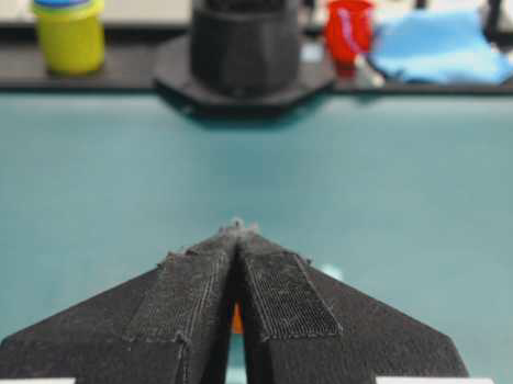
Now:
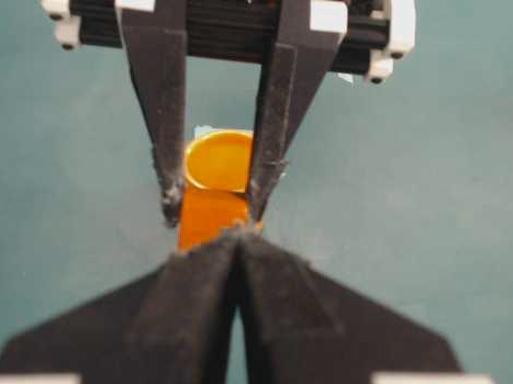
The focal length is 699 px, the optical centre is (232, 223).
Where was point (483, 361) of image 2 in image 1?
out of view
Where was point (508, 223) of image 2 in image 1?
out of view
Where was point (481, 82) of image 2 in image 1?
out of view
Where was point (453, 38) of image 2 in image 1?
[481, 293]
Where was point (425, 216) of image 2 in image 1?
out of view
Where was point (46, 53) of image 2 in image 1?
out of view
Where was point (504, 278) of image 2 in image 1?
out of view
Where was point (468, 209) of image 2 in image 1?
out of view
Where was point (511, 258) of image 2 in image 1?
out of view
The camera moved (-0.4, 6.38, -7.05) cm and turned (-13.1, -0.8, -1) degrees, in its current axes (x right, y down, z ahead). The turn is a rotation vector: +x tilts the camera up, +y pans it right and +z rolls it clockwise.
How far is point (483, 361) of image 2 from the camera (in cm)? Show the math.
Match in image 1: out of view, so can't triangulate
Estimated depth: about 26.8 cm
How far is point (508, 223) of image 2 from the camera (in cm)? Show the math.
Match in image 1: out of view, so can't triangulate
Estimated depth: about 31.1 cm
